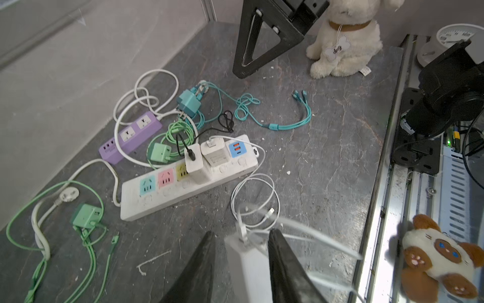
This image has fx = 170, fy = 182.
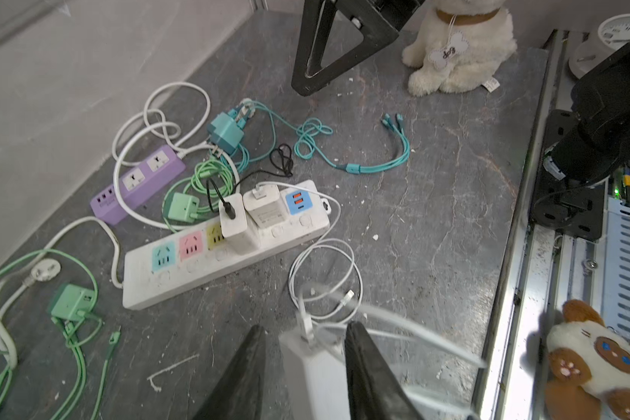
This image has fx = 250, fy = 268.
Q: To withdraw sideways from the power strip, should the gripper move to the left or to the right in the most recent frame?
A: right
